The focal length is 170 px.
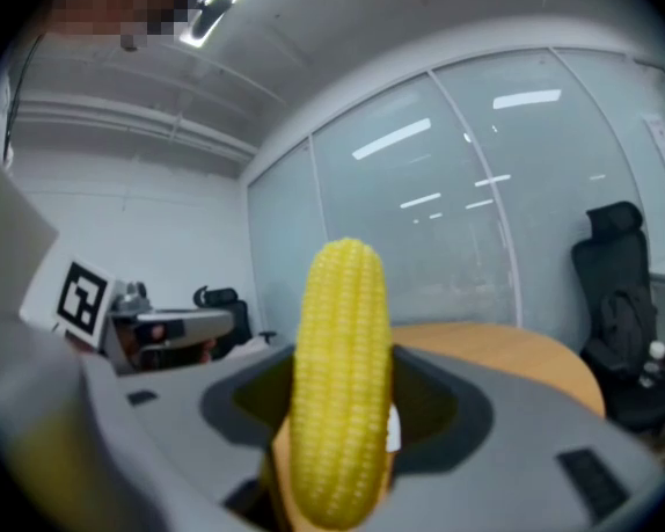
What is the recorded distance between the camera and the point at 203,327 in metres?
0.15

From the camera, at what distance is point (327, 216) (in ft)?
4.15

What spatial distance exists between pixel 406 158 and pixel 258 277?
5.723ft

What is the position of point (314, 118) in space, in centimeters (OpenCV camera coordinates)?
(-17.7, -133.4, 130.5)

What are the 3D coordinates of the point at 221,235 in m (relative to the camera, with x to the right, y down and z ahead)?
(-1.267, -0.342, 1.809)

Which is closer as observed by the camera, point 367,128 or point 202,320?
point 202,320

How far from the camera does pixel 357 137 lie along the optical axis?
1080 mm

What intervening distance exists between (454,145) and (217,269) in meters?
2.25

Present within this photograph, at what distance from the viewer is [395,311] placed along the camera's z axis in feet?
3.27

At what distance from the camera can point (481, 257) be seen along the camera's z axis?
2.312 feet

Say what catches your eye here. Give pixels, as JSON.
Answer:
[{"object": "corn cob", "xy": [342, 379]}]

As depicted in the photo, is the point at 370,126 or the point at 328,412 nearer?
the point at 328,412

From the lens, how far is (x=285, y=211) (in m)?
1.54

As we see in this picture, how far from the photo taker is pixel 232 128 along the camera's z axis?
194.8cm

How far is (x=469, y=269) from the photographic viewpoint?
2.438ft

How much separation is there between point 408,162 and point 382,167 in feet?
0.54

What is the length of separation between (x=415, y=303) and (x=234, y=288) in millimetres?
1773

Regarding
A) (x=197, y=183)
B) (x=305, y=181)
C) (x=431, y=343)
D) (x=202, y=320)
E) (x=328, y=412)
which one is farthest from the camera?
(x=197, y=183)
